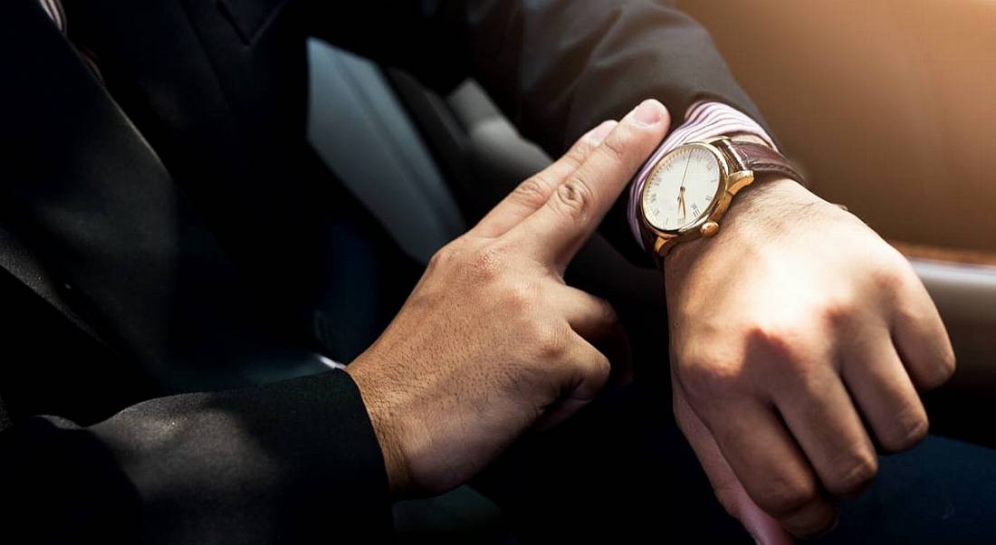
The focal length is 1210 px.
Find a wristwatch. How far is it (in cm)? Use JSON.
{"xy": [701, 187], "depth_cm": 43.2}
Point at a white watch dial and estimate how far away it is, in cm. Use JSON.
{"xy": [681, 188], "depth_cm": 43.9}
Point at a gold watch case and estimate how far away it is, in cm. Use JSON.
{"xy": [707, 215], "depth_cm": 42.3}
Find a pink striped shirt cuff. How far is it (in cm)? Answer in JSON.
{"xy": [694, 131], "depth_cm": 46.4}
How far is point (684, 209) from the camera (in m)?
0.435
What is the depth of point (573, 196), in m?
0.443
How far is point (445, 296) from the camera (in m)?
0.435
